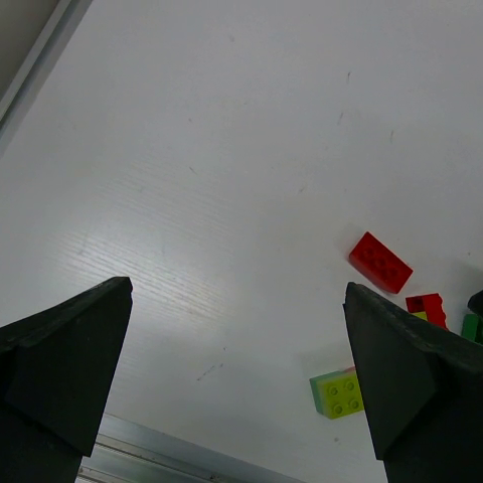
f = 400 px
1. What is the longest measurement of the red lego at x=379, y=266, in cm? Roughly is fine. Number only.
6
2. What does the red lego at x=379, y=266 measure across, in cm? Roughly is fine. Number only.
4
3. Give an estimate of the distance between the yellow-green lego at x=335, y=389 and the red lego at x=379, y=266. Answer in cm. Roughly is fine. Number only.
13
